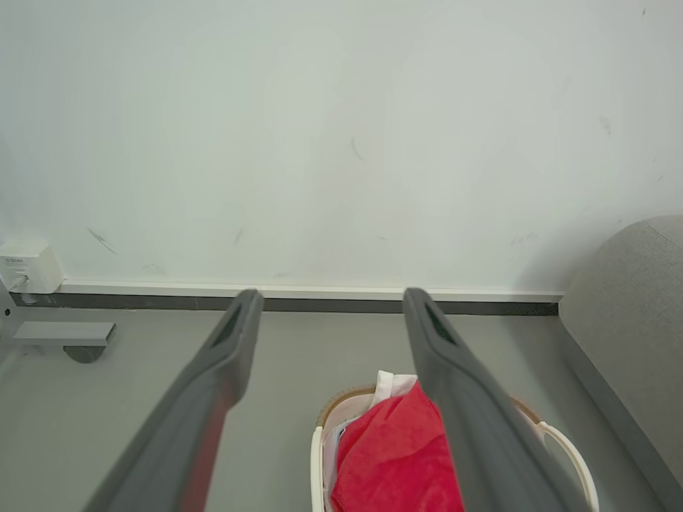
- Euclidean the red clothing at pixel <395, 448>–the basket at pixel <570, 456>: 19.9cm
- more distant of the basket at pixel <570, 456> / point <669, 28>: Point <669, 28>
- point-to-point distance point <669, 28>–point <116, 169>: 91.2cm
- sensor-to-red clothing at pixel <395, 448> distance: 40.1cm
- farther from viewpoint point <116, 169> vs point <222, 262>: Point <222, 262>
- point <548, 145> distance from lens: 62.0cm
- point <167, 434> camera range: 6.1cm
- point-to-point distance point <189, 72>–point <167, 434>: 58.0cm
